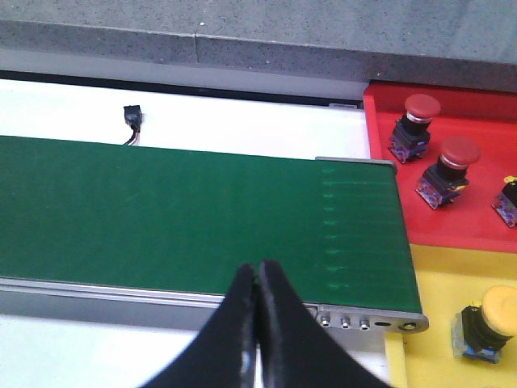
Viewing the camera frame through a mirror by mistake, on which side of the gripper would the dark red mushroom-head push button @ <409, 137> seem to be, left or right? left
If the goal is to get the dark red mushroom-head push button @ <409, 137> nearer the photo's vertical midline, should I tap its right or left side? right
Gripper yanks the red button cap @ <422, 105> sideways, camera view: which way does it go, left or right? left
